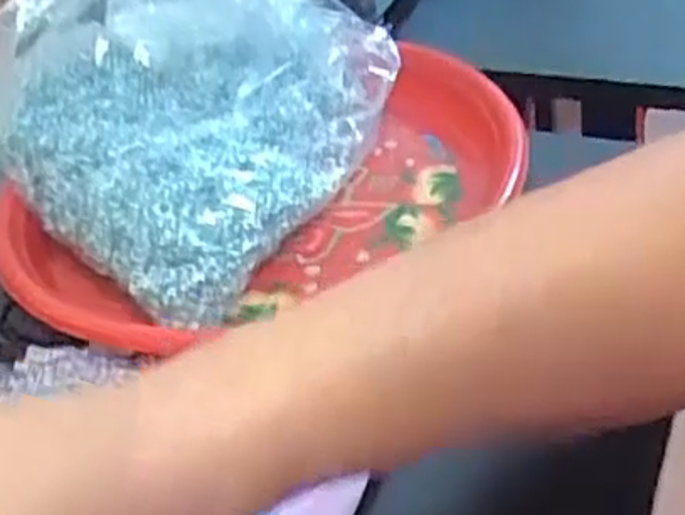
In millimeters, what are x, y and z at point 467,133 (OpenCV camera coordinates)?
(62, -62, 508)

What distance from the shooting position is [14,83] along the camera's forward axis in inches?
19.83

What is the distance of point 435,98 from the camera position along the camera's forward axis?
1.666 ft

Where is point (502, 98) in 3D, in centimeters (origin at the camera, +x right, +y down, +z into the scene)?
(7.8, -7.7, 49.6)

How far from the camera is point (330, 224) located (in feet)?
1.553

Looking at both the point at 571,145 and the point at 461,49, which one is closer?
the point at 571,145

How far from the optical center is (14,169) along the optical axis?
0.490 metres

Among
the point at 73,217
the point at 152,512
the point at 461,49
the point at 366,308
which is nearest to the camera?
the point at 152,512

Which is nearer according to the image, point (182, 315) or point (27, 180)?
point (182, 315)

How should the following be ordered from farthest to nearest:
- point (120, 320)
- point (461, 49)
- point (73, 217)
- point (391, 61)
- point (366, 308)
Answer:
point (461, 49), point (391, 61), point (73, 217), point (120, 320), point (366, 308)

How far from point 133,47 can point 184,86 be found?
0.100 feet

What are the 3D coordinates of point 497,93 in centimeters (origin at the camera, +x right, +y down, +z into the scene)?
(7.5, -8.0, 49.5)

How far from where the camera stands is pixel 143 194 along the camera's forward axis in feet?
1.444

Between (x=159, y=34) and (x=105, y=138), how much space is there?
0.077 meters

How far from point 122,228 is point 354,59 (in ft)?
0.482

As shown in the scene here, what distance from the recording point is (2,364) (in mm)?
420

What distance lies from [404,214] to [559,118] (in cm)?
13.1

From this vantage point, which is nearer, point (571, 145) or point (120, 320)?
point (120, 320)

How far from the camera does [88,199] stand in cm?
45.0

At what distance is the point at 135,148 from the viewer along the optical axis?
45.7 centimetres

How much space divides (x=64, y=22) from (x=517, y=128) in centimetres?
23.1

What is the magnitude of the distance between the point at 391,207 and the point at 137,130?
0.121 m

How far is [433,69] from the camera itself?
1.675ft
